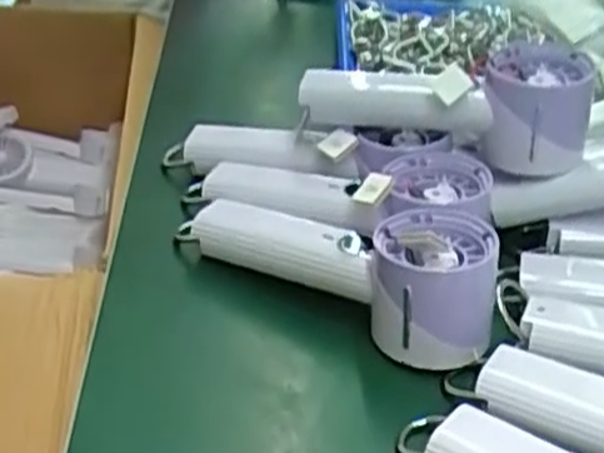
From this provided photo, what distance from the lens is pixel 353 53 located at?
0.726m

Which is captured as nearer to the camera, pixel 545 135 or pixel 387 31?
pixel 545 135

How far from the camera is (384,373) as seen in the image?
43.0 cm

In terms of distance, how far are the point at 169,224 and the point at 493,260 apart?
0.661ft

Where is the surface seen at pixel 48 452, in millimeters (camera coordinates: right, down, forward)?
(-143, 128, 472)

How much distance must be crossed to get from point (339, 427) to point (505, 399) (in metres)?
0.079

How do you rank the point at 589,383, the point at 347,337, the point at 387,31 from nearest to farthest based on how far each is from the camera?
the point at 589,383 → the point at 347,337 → the point at 387,31

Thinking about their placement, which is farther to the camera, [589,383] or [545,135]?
[545,135]

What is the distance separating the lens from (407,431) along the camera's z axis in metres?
0.388

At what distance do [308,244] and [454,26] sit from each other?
35.3cm

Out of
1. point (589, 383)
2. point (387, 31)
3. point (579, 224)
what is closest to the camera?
point (589, 383)

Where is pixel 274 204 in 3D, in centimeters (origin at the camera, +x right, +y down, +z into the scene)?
(-1.7, -1.3, 50.2)

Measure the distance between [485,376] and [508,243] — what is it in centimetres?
14.6

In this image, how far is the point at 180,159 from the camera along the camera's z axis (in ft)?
1.832

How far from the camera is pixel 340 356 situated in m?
0.442

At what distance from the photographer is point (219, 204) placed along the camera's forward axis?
489 mm

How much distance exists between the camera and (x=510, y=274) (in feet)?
1.553

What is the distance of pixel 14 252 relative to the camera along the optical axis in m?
0.778

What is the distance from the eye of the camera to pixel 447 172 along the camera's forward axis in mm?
495

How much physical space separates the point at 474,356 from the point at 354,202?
114 mm

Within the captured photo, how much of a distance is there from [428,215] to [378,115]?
0.318 ft

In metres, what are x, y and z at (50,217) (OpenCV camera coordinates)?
(-0.243, -0.009, 0.808)

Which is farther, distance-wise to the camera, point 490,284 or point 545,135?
point 545,135
